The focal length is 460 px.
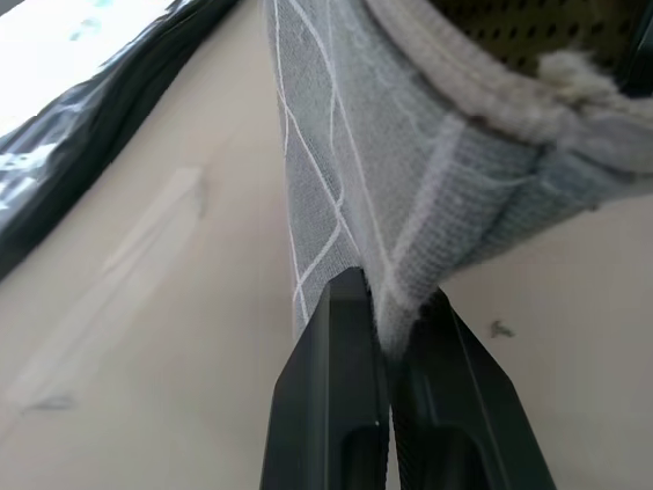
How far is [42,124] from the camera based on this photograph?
0.352 meters

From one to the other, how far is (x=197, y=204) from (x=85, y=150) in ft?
0.487

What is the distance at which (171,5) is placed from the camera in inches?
18.09

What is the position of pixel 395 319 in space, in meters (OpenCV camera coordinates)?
(0.010, 0.011, 0.066)

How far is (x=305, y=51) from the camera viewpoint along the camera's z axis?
0.344ft

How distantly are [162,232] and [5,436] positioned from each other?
0.120 metres

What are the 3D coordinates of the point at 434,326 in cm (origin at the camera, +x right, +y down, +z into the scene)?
(1.6, 1.2, 6.7)

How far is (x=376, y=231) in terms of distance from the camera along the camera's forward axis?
68 mm

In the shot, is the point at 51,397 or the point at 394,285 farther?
the point at 51,397

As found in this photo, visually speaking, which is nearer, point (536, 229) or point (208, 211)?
point (536, 229)

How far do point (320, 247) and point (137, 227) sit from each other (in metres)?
0.194

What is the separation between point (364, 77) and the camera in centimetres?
6.5

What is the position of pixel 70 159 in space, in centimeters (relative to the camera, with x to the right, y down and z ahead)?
(-19.1, -6.4, 34.3)

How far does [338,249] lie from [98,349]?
6.48 inches

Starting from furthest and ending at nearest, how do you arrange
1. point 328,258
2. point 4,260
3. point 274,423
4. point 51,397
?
point 4,260, point 51,397, point 328,258, point 274,423

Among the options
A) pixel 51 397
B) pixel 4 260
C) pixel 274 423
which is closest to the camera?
pixel 274 423

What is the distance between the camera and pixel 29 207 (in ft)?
1.054

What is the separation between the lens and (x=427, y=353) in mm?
63

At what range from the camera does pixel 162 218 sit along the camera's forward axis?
270 millimetres

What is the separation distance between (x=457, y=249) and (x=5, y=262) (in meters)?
0.345

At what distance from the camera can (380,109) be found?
62 mm

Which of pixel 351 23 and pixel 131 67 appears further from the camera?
pixel 131 67
